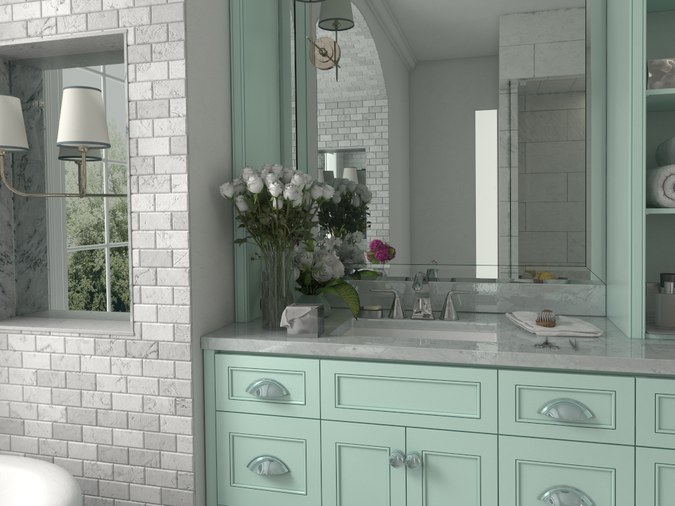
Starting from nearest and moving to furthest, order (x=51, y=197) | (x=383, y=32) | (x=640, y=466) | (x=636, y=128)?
1. (x=640, y=466)
2. (x=636, y=128)
3. (x=51, y=197)
4. (x=383, y=32)

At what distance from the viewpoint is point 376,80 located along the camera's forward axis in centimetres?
268

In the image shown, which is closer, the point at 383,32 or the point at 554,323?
the point at 554,323

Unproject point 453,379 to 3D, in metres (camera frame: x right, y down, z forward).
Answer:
(0.38, 0.50, 1.92)

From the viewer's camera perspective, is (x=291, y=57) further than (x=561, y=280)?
Yes

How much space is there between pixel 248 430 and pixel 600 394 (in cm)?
120

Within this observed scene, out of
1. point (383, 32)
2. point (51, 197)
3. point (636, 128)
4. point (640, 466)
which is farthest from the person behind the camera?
point (383, 32)

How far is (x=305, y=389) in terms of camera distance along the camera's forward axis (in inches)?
81.1

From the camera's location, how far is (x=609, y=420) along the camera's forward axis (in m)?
1.81

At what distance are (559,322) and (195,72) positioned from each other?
1630 mm

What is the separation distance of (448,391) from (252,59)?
1554mm

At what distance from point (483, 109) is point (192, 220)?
4.41 feet

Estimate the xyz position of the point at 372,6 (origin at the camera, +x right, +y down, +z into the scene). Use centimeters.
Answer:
(16, -102, 268)

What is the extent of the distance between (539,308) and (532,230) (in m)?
0.33

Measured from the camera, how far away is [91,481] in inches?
86.9

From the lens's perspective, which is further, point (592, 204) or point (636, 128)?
point (592, 204)

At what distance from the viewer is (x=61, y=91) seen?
2.40 meters

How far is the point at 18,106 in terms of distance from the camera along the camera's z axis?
2.21 metres

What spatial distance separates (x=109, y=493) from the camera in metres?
2.19

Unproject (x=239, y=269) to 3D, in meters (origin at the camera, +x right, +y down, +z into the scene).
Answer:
(-0.40, 0.17, 2.41)

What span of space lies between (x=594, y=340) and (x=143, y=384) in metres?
1.61

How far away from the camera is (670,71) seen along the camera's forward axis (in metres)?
2.03

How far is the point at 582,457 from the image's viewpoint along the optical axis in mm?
1824
